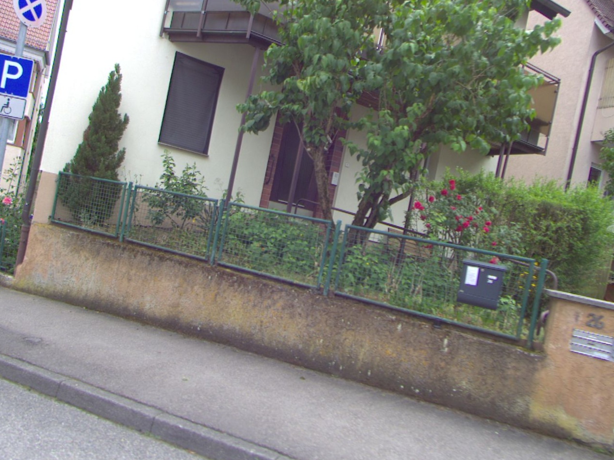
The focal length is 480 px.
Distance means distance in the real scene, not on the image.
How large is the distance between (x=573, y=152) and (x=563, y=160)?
0.36 meters

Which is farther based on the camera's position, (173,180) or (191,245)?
(173,180)

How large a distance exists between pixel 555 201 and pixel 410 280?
11.2 ft

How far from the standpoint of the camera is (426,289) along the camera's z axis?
18.7 feet

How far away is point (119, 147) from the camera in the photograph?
7392 millimetres

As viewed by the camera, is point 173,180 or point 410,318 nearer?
point 410,318

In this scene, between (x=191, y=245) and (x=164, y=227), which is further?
(x=164, y=227)

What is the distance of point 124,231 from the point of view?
20.9 feet

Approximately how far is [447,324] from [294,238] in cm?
232

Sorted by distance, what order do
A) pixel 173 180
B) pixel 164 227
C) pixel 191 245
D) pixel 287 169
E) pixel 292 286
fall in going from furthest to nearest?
pixel 287 169
pixel 164 227
pixel 173 180
pixel 191 245
pixel 292 286

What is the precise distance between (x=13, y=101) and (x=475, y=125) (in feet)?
16.1

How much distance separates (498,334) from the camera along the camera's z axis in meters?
4.65

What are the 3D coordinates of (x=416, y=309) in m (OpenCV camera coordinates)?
(1.14, 0.81, 5.15)

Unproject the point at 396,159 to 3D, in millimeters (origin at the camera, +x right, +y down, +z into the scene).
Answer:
(996, -765, 5439)

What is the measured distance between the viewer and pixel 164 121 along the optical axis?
7.74 m

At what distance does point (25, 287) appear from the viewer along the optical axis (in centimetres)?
683

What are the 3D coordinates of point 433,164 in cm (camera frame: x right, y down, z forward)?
(275, -138, 1068)

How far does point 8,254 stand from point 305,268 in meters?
5.50

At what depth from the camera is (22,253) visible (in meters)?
7.03

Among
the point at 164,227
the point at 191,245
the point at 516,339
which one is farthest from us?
the point at 164,227

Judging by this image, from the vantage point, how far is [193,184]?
691 centimetres

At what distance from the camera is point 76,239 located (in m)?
6.50

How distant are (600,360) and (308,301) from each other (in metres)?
2.67
